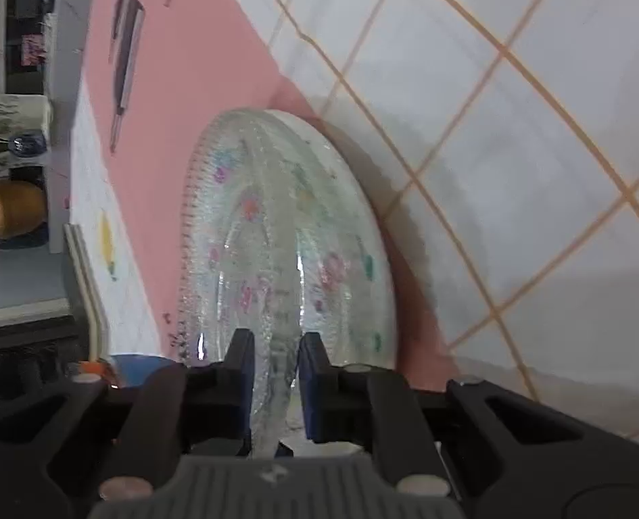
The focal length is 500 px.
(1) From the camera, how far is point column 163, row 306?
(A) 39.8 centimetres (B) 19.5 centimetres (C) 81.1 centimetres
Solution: A
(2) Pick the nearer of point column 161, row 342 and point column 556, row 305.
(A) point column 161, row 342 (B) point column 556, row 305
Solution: B
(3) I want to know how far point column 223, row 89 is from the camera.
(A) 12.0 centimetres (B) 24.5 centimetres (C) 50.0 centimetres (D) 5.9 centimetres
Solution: B
